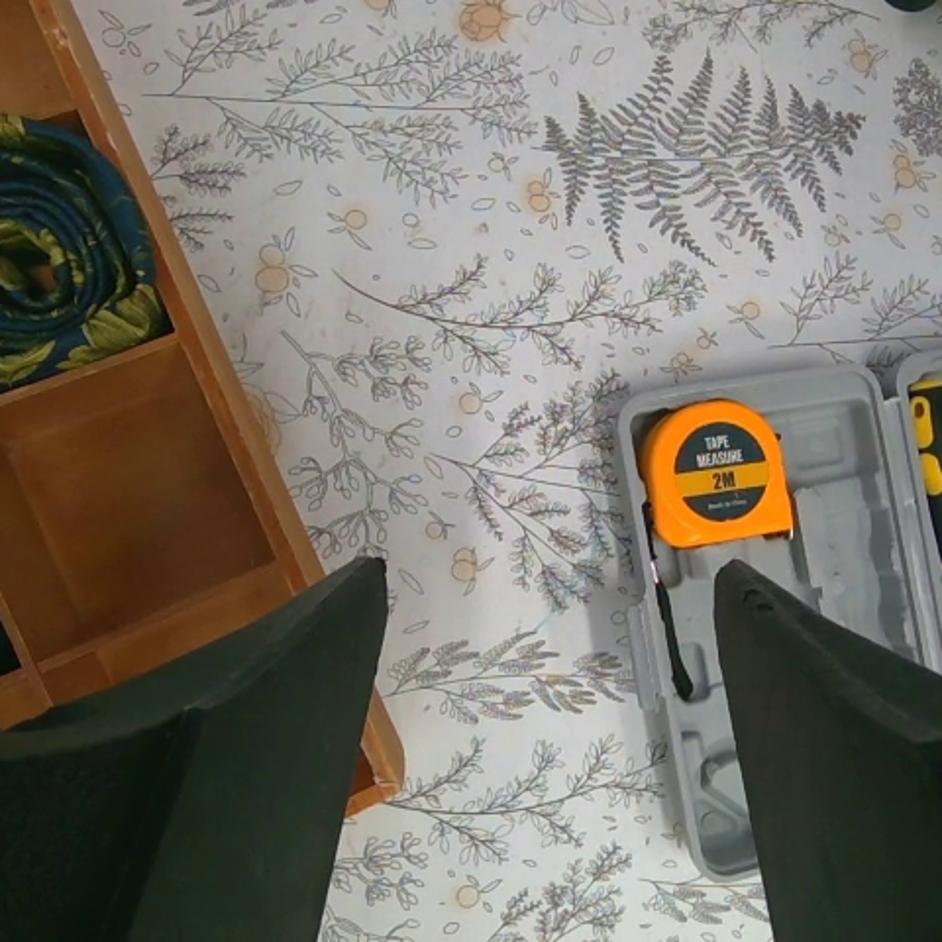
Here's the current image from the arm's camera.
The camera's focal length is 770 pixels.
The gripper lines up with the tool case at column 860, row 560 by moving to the right.
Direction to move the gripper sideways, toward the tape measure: right.
